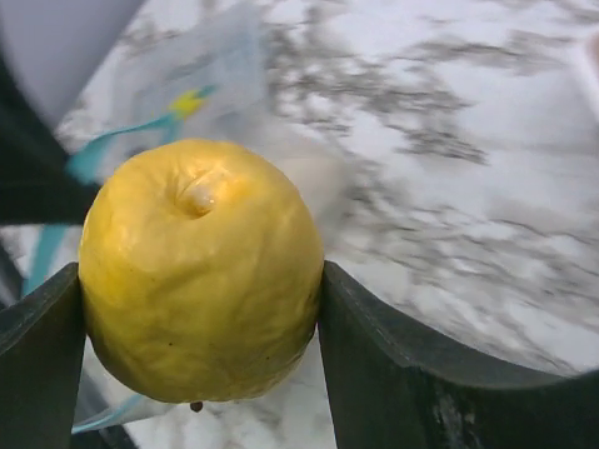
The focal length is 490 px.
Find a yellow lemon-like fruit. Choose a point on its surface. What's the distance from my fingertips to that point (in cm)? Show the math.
Where the fingertips would meet: pixel (206, 272), depth ≈ 14.9 cm
Yellow lemon-like fruit: pixel (201, 267), depth ≈ 11.1 cm
Ahead = object depth − fingertip depth = 11.1 − 14.9 = -3.8 cm
Right of the fingertips ≈ 0.0 cm
Down from the fingertips ≈ -0.6 cm
Distance = √(ahead² + right² + down²) = √((-3.8)² + 0.0² + (-0.6)²) = 3.8 cm
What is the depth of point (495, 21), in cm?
41.8
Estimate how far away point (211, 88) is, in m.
0.523
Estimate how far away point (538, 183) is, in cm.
35.5
